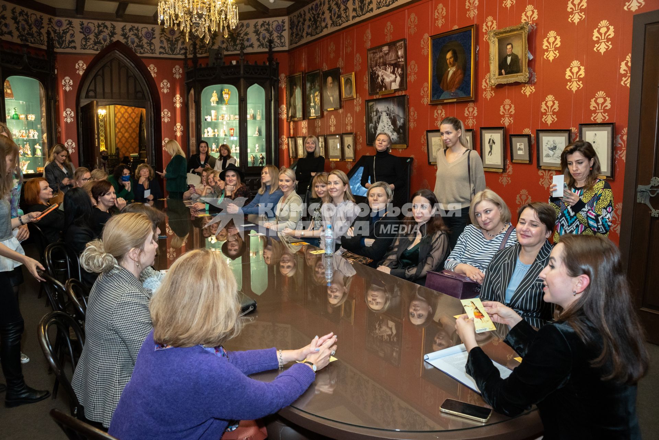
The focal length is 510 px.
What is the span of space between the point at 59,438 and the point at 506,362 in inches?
101

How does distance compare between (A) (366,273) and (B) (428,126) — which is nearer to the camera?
(A) (366,273)

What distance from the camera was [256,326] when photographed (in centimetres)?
232

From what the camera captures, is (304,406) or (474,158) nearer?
(304,406)

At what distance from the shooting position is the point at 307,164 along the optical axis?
25.0 feet

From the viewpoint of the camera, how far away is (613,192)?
14.0 ft

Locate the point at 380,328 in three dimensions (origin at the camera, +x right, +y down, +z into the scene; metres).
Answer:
(0.23, 0.48, 2.24)

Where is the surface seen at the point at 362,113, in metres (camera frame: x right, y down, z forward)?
(0.50, -1.59, 7.62)

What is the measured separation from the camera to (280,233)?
15.9 ft

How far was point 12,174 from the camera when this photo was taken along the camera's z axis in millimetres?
3176

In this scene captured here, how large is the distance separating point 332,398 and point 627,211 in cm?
356

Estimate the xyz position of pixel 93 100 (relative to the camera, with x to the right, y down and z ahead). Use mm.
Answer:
(-4676, -2364, 10070)

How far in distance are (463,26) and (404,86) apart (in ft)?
3.86

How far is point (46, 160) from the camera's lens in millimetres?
9523

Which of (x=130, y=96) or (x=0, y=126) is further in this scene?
(x=130, y=96)

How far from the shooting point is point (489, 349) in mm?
2023

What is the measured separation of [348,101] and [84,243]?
5.01 meters

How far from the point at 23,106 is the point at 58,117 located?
78 cm

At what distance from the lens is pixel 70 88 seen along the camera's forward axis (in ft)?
32.7

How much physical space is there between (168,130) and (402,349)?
9.63 metres

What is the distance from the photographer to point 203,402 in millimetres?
1494

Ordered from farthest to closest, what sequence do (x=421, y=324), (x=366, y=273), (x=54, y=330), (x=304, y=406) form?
1. (x=54, y=330)
2. (x=366, y=273)
3. (x=421, y=324)
4. (x=304, y=406)

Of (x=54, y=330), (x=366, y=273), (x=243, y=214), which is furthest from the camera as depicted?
(x=243, y=214)
